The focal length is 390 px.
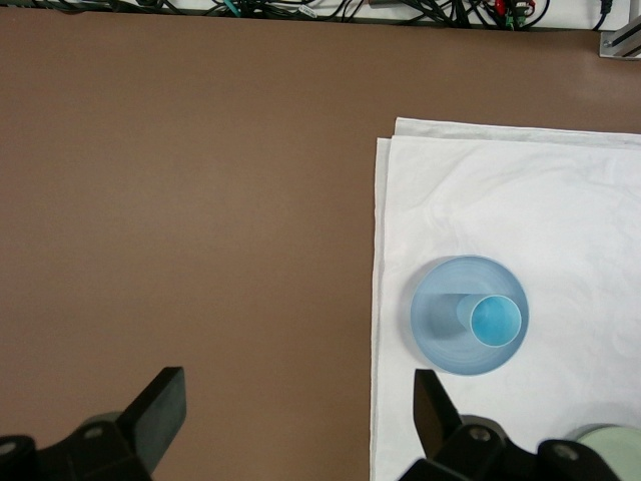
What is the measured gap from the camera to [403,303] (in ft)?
2.127

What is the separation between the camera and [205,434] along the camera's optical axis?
652 millimetres

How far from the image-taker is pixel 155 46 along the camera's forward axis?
25.32 inches

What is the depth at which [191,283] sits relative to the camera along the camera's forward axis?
0.650m

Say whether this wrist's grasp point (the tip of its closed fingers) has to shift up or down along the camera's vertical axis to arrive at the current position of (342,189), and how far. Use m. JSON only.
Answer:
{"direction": "up", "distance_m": 0.154}

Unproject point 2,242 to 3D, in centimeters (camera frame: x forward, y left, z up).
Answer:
(64.8, 54.0, 0.5)

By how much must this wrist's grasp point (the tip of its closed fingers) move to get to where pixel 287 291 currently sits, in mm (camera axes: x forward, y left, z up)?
(486, 49, -15)

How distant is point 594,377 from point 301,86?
69.5 cm

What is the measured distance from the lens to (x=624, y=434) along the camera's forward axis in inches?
25.26

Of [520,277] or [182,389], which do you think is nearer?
[182,389]

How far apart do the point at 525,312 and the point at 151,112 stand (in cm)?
70.5

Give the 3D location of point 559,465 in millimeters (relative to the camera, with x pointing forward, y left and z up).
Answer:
(91, -55, -52)

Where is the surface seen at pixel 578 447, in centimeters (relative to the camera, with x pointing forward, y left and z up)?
(9.6, -6.3, -5.0)

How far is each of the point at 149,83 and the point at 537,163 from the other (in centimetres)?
66.2

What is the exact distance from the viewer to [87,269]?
2.128 feet

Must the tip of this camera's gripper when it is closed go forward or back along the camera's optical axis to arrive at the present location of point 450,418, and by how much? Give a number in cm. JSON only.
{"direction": "back", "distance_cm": 4.9}

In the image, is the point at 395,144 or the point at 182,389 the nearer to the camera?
the point at 182,389

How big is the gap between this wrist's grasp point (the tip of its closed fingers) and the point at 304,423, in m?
0.544

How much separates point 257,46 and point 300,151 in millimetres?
190

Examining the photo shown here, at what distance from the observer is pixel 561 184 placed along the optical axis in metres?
0.646

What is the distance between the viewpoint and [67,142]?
645 mm

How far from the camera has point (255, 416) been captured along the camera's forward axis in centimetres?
65.2

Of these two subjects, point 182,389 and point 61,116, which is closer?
point 182,389

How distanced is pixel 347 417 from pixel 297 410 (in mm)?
84

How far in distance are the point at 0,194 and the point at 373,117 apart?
0.638 meters
